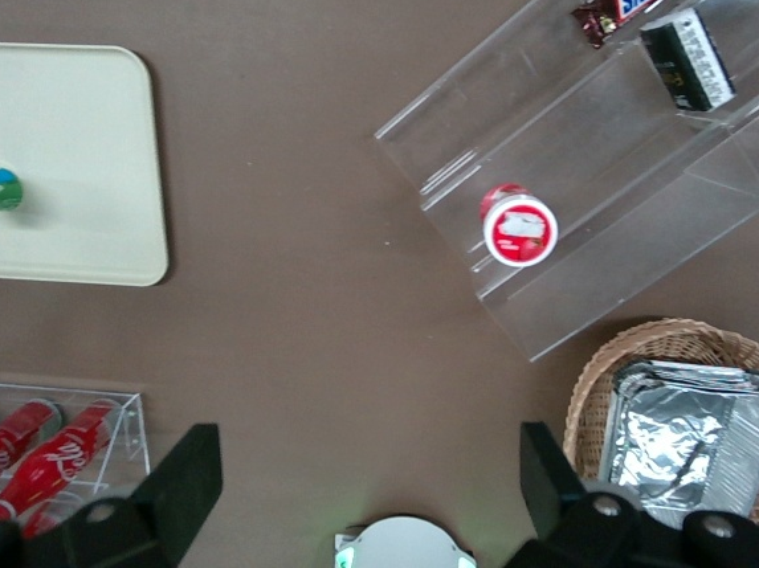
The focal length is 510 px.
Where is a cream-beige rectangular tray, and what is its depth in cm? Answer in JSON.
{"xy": [64, 111], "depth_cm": 55.8}
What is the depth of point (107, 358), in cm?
64.4
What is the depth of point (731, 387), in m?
0.516
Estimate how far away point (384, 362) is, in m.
0.619
